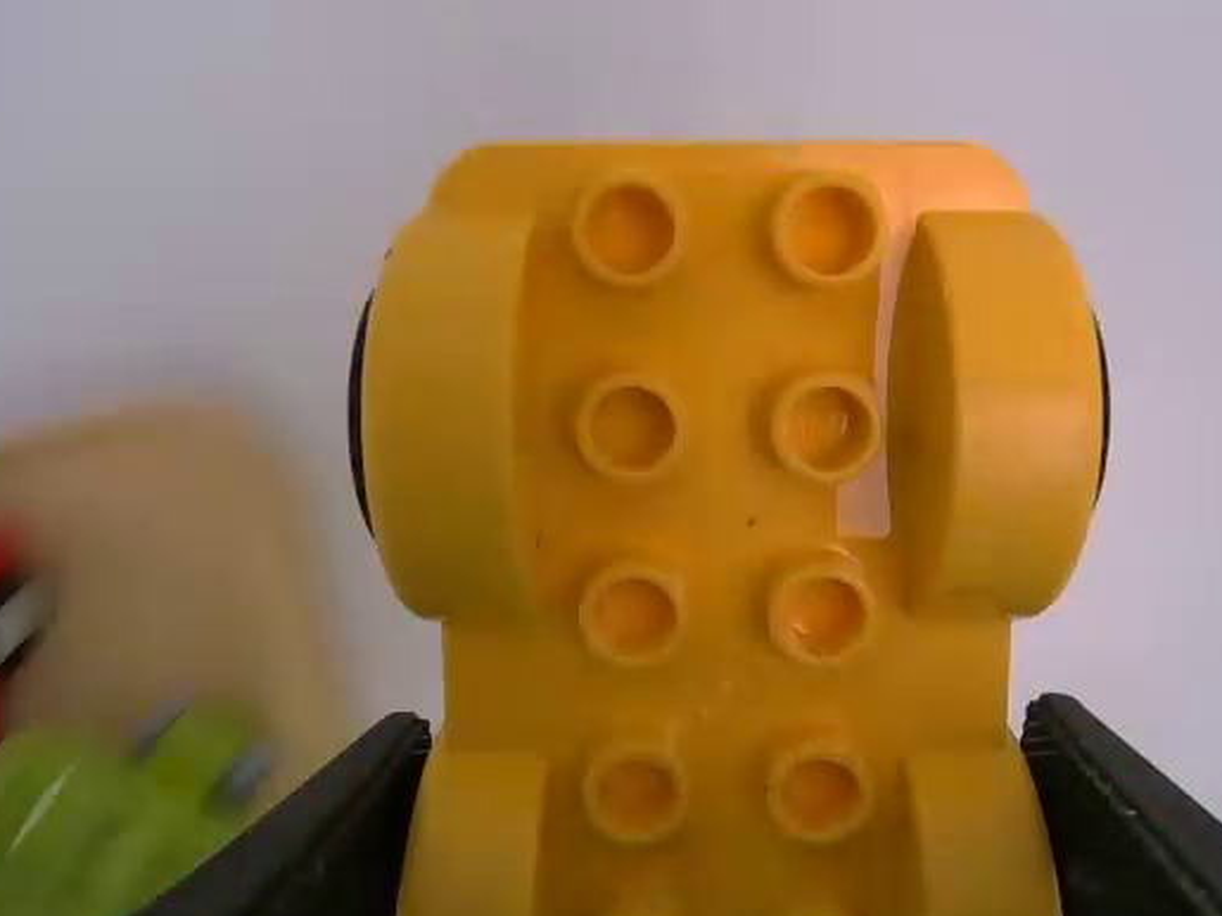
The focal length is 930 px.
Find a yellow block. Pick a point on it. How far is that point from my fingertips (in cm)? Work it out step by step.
Where the fingertips would meet: pixel (713, 760), depth ≈ 9.5 cm
Yellow block: pixel (729, 487), depth ≈ 7.5 cm
Ahead = object depth − fingertip depth = 7.5 − 9.5 = -2.0 cm
Right of the fingertips ≈ 0.1 cm
Down from the fingertips ≈ -2.9 cm
Total distance = √(ahead² + right² + down²) = √((-2.0)² + 0.1² + (-2.9)²) = 3.5 cm
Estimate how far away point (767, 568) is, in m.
0.076
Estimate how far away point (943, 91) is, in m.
0.272
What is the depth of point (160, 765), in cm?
22.7
